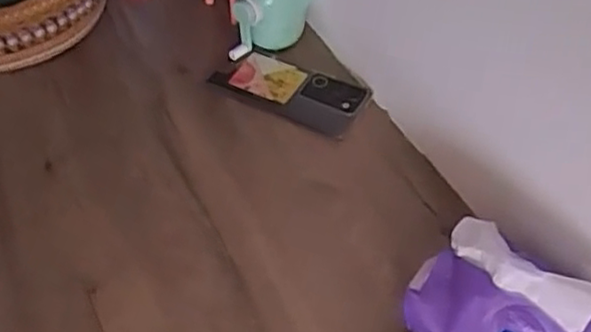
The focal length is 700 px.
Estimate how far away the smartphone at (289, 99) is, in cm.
73.3
